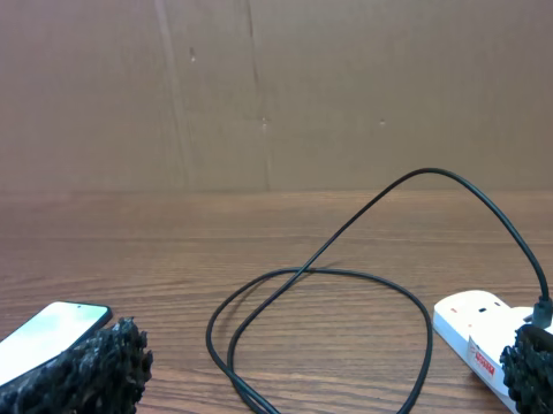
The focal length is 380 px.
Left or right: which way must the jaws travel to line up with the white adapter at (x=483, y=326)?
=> Right.
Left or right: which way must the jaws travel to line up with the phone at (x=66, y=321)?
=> Left.
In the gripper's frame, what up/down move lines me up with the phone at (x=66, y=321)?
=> Down by 18.2 centimetres.
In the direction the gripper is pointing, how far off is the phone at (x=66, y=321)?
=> 20.8 centimetres.
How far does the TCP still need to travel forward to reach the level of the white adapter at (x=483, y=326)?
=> 14.2 centimetres.
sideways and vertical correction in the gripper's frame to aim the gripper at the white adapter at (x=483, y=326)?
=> Right by 11.0 centimetres; down by 12.4 centimetres.
